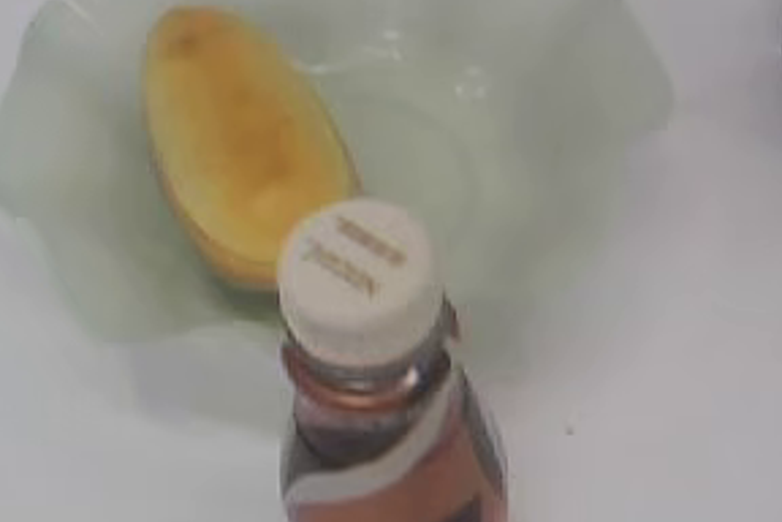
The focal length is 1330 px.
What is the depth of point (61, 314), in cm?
45.7
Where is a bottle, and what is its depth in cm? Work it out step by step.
Pixel: (392, 463)
Opposite edges: (292, 430), (490, 425)
Apparent size = √((490 - 292)² + (430 - 425)²) = 198 px
True size ≈ 4.7 cm
Depth = focal length · true size / apparent size = 1330 · 4.7 / 198 = 31.6 cm
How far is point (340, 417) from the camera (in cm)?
28.0
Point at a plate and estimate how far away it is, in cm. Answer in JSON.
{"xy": [471, 47], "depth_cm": 49.8}
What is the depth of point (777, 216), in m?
0.465
